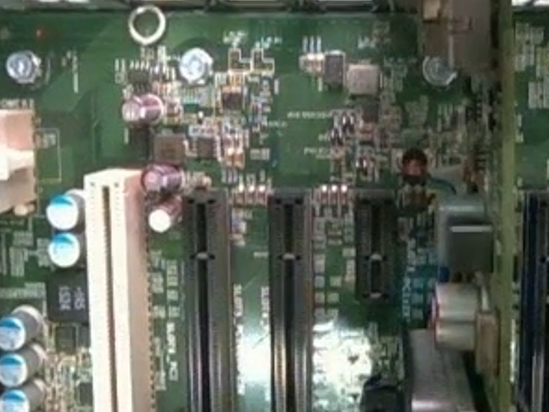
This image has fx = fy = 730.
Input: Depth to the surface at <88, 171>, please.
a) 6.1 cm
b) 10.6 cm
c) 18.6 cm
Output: c
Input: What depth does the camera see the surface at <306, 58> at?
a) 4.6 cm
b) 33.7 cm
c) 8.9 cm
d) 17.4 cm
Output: d
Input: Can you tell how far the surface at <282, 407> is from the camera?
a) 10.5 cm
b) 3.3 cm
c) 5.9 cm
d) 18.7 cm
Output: d
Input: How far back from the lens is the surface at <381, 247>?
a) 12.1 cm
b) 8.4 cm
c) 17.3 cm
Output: c
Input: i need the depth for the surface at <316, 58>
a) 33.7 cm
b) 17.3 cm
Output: b
